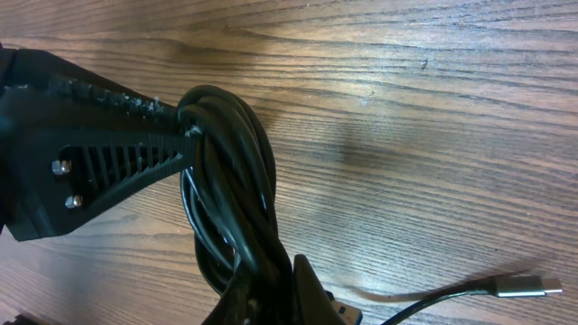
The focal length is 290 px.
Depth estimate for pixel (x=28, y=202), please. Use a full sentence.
The depth at pixel (x=28, y=202) is 110 mm.
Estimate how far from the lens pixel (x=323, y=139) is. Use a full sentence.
The distance between the camera and pixel (x=323, y=139) comes out to 195 mm.
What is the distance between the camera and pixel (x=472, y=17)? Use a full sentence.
The distance between the lens and pixel (x=472, y=17) is 151 mm.
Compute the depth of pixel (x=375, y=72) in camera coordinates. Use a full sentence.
Looking through the camera, pixel (x=375, y=72) is about 174 mm away.
